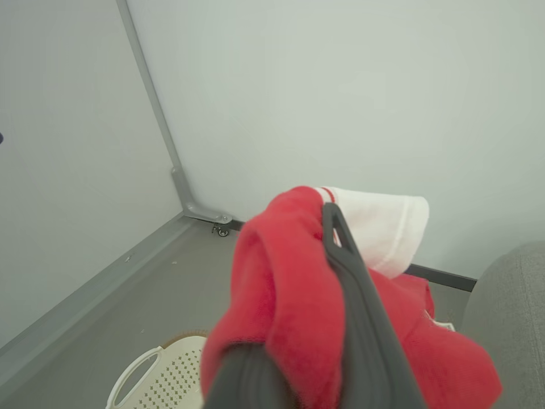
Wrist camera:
Give the depth of the surface at (x=112, y=189) relative to the camera.
From where the picture was taken, the surface at (x=112, y=189) is about 91.9 cm away.
Which is at a greater distance from the camera, the surface at (x=295, y=146) or the surface at (x=382, y=51)?
Between the surface at (x=382, y=51) and the surface at (x=295, y=146), the one that lies farther from the camera is the surface at (x=295, y=146).
Does the surface at (x=122, y=224) appear deeper in the image than the surface at (x=283, y=48)?
Yes.
Give me the direct distance from the surface at (x=382, y=51) to the surface at (x=112, y=189).
The distance separating the surface at (x=382, y=51) and the surface at (x=112, y=189) is roughly 83.7 cm.
camera to the surface at (x=484, y=190) longer than camera to the surface at (x=72, y=306)?
No.
